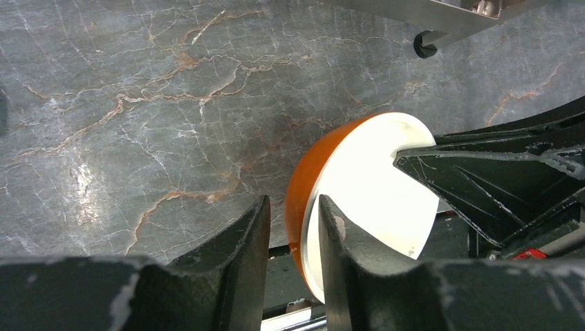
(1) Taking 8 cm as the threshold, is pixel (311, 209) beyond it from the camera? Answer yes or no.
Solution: Yes
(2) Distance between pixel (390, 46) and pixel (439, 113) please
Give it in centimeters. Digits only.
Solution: 8.1
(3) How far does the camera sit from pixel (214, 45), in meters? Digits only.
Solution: 0.201
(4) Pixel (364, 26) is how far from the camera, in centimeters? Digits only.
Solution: 24.8
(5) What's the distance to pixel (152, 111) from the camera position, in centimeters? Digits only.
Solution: 18.8
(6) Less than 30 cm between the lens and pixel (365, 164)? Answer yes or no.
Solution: Yes
